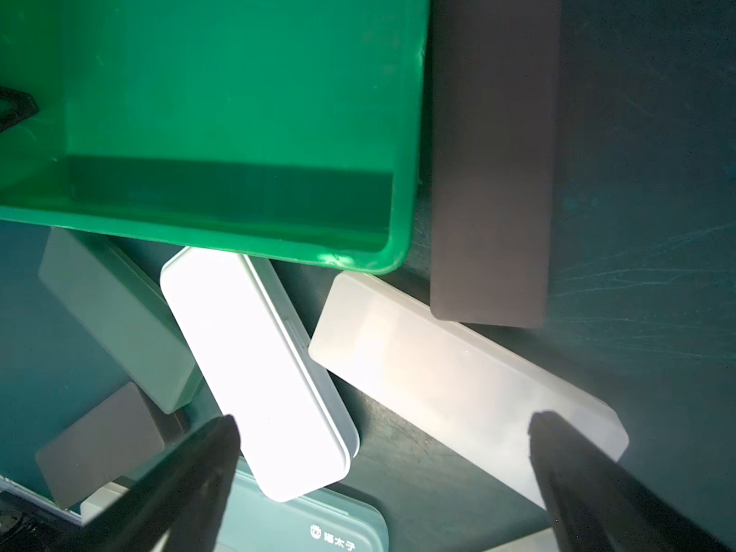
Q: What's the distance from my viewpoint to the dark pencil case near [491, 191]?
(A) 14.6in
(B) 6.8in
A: (B)
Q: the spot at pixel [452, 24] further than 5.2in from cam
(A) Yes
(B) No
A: (A)
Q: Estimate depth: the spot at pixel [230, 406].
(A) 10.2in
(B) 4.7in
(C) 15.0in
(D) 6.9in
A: (A)
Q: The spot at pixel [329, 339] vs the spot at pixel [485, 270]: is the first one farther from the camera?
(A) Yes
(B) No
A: (A)
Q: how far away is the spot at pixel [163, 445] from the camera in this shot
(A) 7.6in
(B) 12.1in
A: (B)
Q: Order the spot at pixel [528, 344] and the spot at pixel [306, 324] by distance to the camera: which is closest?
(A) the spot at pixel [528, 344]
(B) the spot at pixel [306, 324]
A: (A)
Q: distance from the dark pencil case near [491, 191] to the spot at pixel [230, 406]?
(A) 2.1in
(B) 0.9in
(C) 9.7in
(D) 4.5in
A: (C)
